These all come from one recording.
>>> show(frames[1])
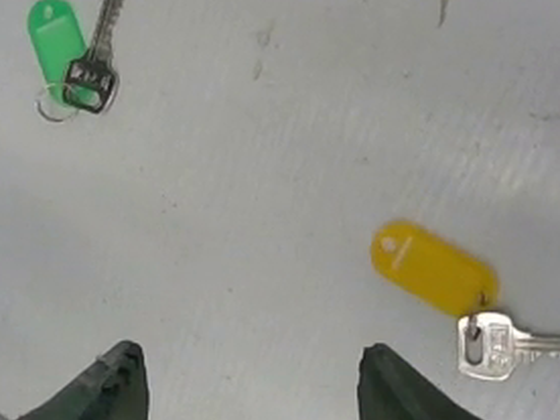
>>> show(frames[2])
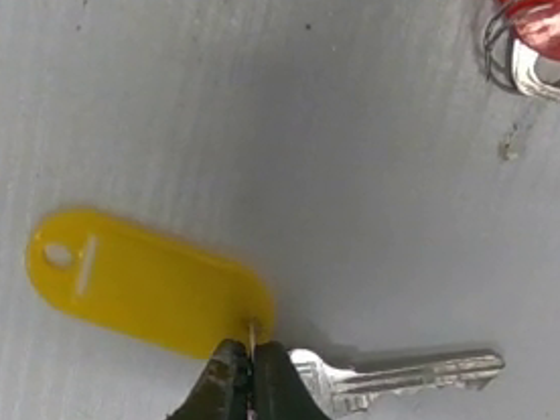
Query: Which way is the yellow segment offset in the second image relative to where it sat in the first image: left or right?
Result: Left.
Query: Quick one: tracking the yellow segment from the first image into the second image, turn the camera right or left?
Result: Left.
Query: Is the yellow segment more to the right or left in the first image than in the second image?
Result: Right.
